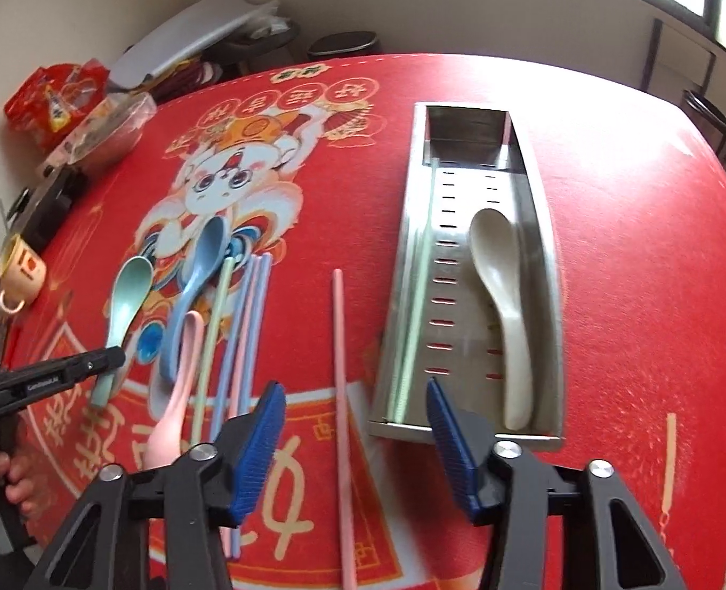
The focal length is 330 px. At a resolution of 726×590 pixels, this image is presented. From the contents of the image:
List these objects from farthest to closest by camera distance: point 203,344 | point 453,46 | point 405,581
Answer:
point 453,46, point 203,344, point 405,581

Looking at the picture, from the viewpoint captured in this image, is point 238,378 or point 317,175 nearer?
point 238,378

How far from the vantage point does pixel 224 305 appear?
0.804 feet

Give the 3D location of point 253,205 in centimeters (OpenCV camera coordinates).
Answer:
(-10.3, -8.6, 29.5)

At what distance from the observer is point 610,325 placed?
0.605 feet

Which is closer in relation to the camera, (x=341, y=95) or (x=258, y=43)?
(x=341, y=95)

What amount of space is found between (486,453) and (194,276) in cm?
25.2

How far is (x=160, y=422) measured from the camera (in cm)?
19.2

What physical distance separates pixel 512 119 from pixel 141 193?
1.486 ft

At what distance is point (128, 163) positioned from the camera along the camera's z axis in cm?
43.1

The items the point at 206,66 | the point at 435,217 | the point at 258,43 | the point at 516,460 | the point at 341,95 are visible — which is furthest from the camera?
the point at 258,43

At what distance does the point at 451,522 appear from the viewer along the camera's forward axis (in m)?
0.148

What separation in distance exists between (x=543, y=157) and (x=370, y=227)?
0.193m

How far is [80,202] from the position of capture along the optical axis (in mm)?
422

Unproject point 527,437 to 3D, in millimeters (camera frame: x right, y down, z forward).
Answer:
(78, 65, 130)

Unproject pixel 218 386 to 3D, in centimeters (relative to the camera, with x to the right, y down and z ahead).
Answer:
(-10.2, 6.4, 21.0)

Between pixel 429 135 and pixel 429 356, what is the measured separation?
0.214m

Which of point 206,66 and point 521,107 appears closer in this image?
point 521,107

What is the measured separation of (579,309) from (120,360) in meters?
0.360

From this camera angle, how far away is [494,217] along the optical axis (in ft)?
0.708

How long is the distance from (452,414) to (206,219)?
301mm

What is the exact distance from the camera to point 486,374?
0.186 metres

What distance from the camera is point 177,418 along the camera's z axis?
0.194 metres
